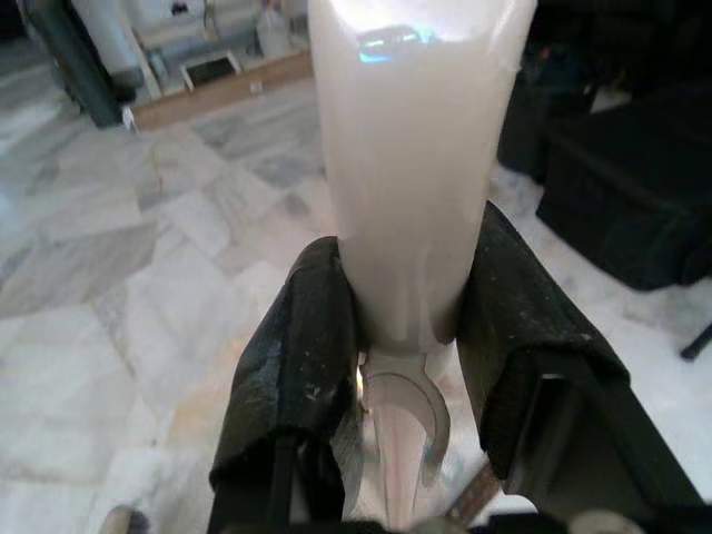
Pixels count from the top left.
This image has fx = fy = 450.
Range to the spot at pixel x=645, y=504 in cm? Maybe 6.9 centimeters.
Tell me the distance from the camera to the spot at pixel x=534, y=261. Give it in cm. Approximately 7.0 centimeters.
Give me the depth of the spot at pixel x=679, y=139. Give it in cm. 94.7 centimeters, roughly.
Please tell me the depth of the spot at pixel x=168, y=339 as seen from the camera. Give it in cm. Its depth is about 106.1 centimeters.
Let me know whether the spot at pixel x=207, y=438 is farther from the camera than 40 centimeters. yes
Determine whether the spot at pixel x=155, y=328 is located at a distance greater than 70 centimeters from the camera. yes
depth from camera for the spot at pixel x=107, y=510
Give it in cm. I'd say 81.8 centimeters.
